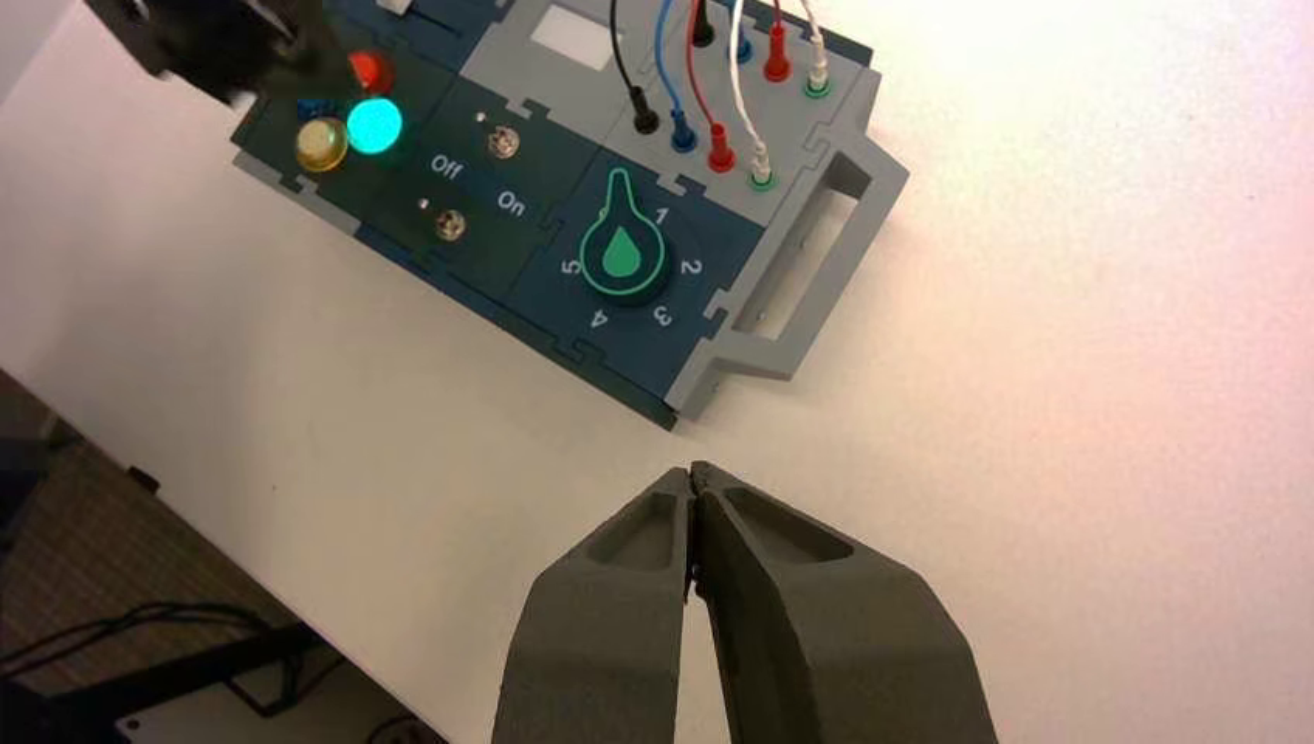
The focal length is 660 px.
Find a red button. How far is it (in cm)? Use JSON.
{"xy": [380, 78], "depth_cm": 37.2}
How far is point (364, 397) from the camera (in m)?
0.44
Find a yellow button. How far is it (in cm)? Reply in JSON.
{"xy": [321, 138], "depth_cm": 36.9}
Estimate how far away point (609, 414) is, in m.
0.41
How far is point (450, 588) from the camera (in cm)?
41.1
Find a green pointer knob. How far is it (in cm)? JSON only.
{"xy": [622, 247], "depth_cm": 31.4}
